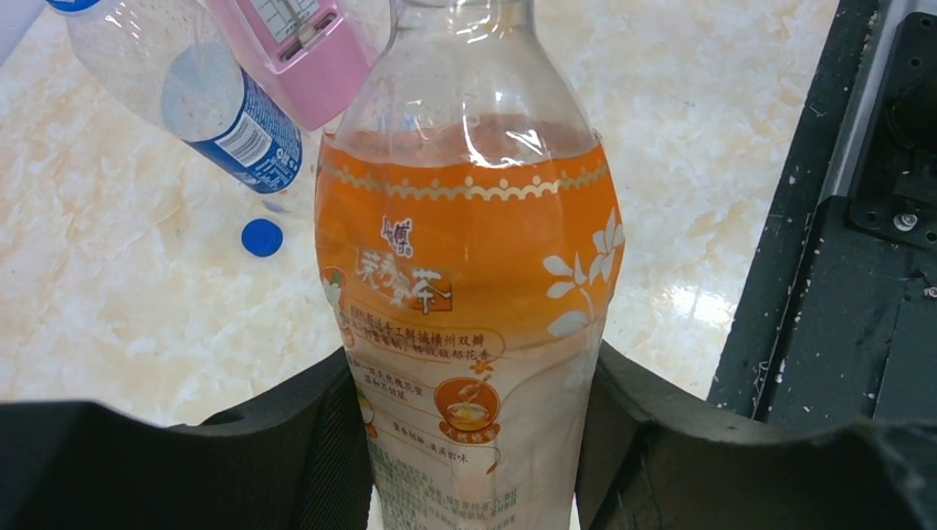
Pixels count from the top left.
### The dark blue cap at [262, 239] doesn't move. Which way, right or left, does the orange-tinted bottle need to travel in the image to reach it?
Left

### Does moving the dark blue cap at [262, 239] to where the orange-tinted bottle is mean moving it farther from the camera or closer to the camera?
Closer

### Please say whether the dark blue cap at [262, 239] is narrow enough for gripper fingers that open to 2.8 inches. True or false?
True

